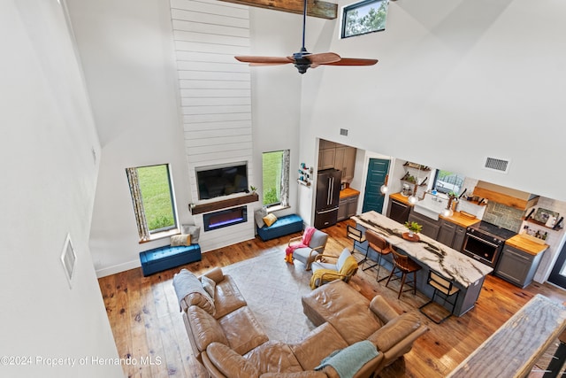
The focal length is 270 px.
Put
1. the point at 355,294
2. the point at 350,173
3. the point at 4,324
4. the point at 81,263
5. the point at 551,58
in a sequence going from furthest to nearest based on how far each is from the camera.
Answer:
the point at 350,173 → the point at 355,294 → the point at 551,58 → the point at 81,263 → the point at 4,324

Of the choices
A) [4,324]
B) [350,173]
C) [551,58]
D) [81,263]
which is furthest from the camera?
[350,173]

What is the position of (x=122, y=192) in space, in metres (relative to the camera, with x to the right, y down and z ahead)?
(-3.25, 0.07, 5.43)

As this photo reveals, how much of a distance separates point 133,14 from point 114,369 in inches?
208

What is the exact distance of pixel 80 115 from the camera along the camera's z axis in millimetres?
3111

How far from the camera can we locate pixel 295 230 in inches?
295

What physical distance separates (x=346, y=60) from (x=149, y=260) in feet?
17.6

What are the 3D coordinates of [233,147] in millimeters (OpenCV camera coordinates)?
(-1161, -966, 6238)

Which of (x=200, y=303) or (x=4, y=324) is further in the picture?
(x=200, y=303)

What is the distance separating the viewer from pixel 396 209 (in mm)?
7438

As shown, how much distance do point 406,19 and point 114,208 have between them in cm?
630

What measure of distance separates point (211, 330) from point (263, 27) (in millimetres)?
5840

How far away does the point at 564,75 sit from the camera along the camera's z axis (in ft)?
9.43

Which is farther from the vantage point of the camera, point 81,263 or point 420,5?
point 420,5

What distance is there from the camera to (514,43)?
125 inches

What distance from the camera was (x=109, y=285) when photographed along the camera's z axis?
5.50 m

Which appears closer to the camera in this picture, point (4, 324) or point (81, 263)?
point (4, 324)

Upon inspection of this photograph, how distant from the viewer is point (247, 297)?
527 cm

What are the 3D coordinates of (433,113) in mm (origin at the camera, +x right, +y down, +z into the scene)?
(2289, -1141, 4074)

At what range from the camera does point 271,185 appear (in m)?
7.38

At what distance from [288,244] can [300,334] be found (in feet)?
7.59

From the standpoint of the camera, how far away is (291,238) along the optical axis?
7309mm

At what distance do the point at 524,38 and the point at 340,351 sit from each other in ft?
14.0
